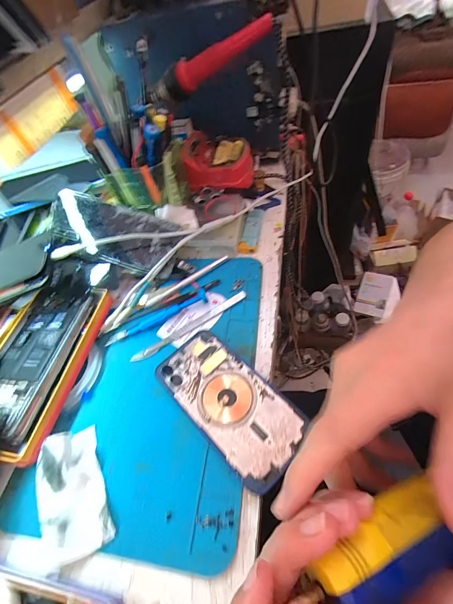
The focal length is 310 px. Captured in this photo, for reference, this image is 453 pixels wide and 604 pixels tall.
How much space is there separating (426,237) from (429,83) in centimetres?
90.4

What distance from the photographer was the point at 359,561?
0.429 ft

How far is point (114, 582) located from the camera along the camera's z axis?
208 millimetres

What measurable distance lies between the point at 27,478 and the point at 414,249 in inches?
58.31

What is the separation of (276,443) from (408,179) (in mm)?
2115

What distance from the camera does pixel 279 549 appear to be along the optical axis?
13.1 centimetres

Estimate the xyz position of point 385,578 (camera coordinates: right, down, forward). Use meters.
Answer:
(0.068, 0.117, 0.130)

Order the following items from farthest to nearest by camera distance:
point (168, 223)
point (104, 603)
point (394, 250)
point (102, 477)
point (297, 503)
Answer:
point (394, 250) > point (168, 223) > point (102, 477) > point (104, 603) > point (297, 503)

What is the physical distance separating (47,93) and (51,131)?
0.116 ft

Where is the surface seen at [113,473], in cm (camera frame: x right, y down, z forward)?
(-9.2, 13.9, 24.7)

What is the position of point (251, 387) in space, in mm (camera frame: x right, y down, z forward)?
(22, 75, 268)

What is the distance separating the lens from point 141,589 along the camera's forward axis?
0.670 feet

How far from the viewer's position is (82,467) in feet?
0.82

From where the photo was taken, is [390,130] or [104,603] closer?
[104,603]

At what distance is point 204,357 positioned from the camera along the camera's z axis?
0.29 metres

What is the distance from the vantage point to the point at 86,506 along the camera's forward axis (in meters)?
0.23

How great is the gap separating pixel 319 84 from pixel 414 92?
140.4 centimetres

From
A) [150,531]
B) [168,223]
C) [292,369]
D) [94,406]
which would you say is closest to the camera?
[150,531]

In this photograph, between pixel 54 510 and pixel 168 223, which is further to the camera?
pixel 168 223

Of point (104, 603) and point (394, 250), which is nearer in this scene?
point (104, 603)

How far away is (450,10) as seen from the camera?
1.89 meters

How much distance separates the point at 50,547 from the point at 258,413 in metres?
0.18

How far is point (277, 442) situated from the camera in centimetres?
23.8
